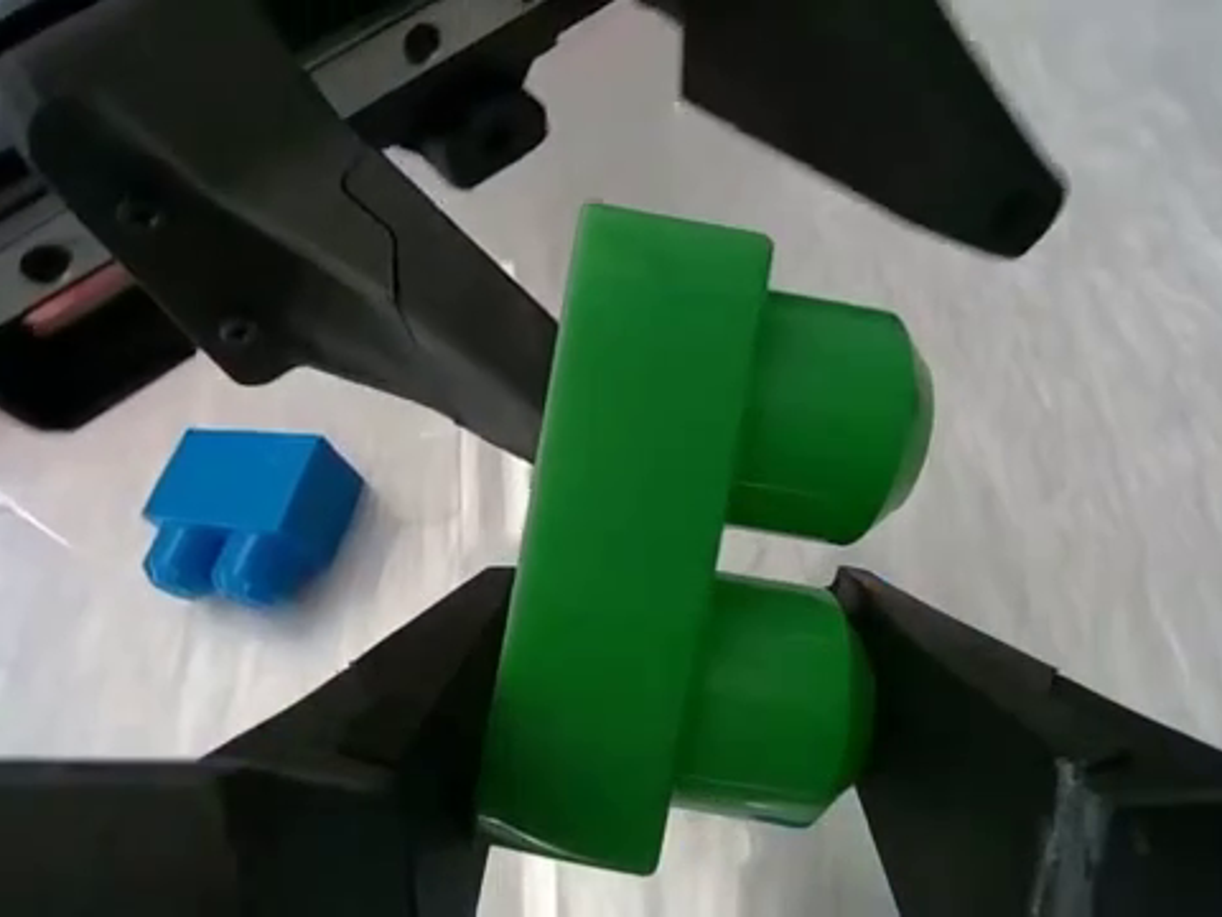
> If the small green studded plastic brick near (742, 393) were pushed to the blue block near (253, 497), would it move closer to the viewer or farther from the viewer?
farther
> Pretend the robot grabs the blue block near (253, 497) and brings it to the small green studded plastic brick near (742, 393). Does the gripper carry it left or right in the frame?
right
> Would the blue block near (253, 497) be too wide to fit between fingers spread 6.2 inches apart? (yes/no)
No.
